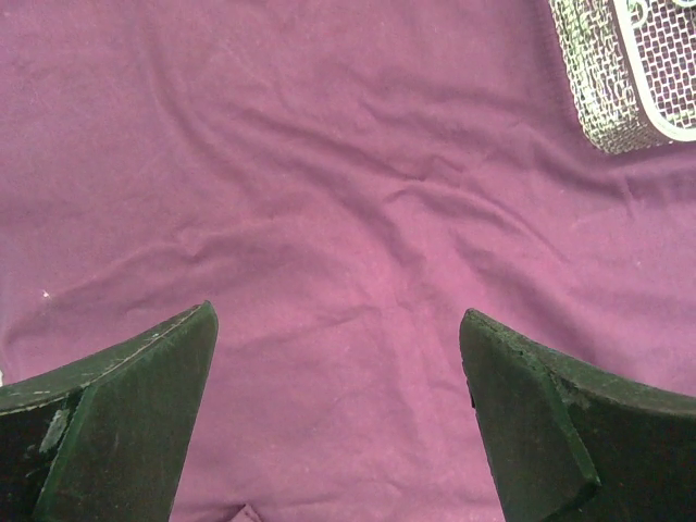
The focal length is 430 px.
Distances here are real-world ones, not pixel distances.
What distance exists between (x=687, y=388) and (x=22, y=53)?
0.51 metres

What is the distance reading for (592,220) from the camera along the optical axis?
0.29 metres

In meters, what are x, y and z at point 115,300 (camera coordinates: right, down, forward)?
(-0.152, 0.025, 0.286)

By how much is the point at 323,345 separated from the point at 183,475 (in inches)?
5.36

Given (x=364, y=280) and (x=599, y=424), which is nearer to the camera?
(x=599, y=424)

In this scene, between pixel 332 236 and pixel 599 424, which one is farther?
pixel 332 236

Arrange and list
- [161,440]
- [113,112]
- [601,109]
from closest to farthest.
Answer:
[161,440]
[601,109]
[113,112]

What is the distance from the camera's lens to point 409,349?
0.29m

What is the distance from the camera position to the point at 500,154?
28.4cm

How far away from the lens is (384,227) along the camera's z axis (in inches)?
11.24

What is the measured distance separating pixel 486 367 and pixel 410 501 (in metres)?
0.23

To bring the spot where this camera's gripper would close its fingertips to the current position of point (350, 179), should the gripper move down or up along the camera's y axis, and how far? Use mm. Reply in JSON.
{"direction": "up", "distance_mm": 74}

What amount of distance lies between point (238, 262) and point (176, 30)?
15.6 centimetres

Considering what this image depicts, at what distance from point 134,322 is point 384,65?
240 mm

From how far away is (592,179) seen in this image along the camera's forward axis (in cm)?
28.7

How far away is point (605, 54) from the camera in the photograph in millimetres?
239

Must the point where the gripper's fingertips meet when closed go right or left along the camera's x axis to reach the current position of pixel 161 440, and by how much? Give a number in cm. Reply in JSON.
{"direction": "left", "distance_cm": 4.3}

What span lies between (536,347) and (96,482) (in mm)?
99

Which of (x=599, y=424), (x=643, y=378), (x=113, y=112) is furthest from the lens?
(x=643, y=378)

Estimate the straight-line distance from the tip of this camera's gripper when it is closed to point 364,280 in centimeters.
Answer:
14.1

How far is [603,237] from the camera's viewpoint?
29.1 cm

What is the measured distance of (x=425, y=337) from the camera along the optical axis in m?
0.29

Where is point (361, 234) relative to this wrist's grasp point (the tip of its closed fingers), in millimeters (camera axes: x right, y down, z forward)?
(16, -39, 137)

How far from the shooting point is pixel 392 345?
0.963 feet

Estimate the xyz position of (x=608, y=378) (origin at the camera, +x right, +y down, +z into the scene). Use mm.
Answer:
(54, 23, 85)

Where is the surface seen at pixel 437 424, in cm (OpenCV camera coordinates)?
(6.9, 11.3, 29.9)

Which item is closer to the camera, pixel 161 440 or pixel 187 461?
pixel 161 440
